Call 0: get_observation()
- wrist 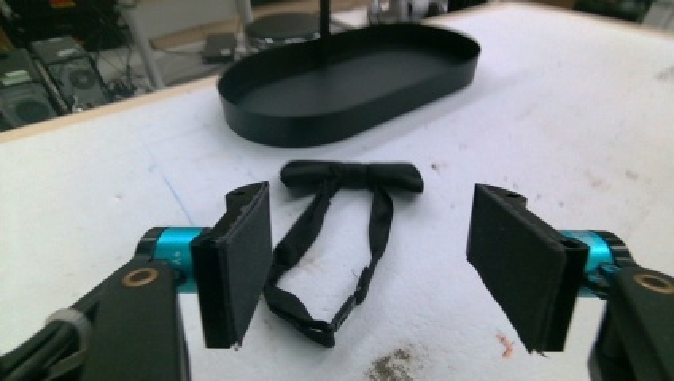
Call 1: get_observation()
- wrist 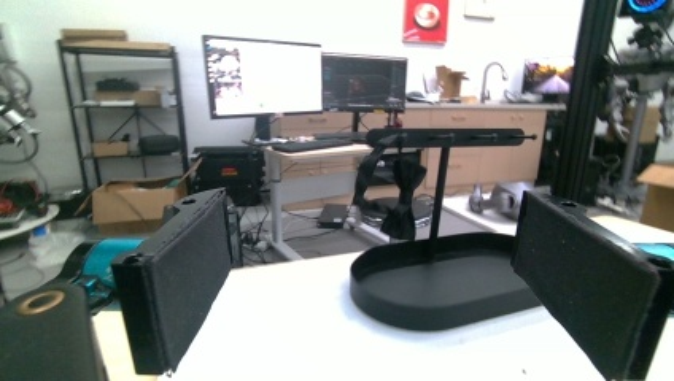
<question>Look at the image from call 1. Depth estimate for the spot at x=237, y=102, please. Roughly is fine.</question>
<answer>Around 1629 mm</answer>
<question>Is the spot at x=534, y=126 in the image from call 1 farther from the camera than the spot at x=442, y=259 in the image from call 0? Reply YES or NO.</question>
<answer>YES</answer>
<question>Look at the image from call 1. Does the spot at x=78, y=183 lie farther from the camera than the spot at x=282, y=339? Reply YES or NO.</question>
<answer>YES</answer>
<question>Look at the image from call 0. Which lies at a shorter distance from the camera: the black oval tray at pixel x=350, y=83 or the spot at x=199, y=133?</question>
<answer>The spot at x=199, y=133</answer>
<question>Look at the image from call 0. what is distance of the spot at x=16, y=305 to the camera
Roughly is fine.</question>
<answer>Around 181 mm</answer>
